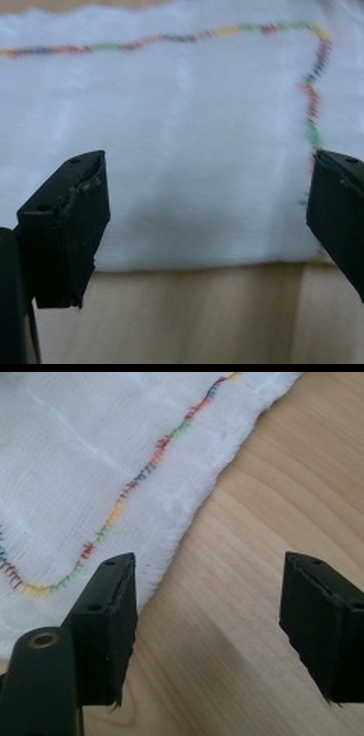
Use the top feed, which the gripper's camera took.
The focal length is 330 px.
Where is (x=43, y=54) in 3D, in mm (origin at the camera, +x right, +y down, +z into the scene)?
(-73, -67, 173)

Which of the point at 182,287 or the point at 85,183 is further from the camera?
the point at 182,287

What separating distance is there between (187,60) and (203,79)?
0.049 ft

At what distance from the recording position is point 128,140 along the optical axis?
14.7 centimetres

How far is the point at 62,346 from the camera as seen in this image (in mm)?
117

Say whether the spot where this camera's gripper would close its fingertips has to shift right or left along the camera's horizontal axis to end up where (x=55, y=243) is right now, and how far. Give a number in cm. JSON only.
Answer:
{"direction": "left", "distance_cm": 3.3}

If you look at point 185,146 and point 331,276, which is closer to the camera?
point 331,276

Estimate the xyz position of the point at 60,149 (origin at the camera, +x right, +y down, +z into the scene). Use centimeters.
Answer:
(-5.5, -1.5, 14.9)

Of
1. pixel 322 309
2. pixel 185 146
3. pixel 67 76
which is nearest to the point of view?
pixel 322 309

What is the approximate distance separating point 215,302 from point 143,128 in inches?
3.14

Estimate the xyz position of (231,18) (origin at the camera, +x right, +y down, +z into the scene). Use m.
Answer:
(0.026, -0.084, 0.169)

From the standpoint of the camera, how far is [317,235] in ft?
0.318

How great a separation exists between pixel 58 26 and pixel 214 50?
0.287 ft

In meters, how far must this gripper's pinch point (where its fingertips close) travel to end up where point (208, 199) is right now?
0.028

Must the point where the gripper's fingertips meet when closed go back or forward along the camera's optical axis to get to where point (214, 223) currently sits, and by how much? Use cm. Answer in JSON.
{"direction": "forward", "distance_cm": 2.1}

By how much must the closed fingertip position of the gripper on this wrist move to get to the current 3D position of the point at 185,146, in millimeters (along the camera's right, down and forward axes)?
(-5, -11, 35)

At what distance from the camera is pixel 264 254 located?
12.2 cm

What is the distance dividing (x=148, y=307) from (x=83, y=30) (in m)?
0.144

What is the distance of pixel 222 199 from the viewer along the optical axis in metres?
0.132

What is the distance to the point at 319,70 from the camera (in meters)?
0.152

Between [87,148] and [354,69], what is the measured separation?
0.415ft

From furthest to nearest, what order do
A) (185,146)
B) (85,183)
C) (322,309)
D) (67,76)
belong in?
(67,76) → (185,146) → (322,309) → (85,183)

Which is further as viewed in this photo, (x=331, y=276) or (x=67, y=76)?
(x=67, y=76)

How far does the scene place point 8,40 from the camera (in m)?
0.180

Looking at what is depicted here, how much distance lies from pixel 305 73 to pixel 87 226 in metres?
0.122

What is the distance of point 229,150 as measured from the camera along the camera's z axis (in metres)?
0.140

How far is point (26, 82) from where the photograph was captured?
0.166 metres
